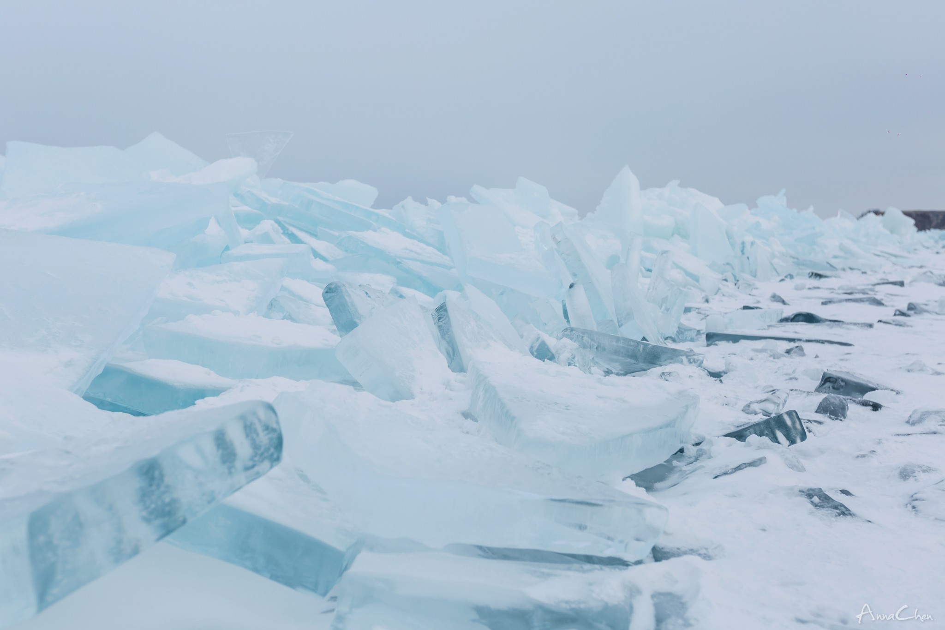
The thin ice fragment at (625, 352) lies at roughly 392.6 cm from the camera.
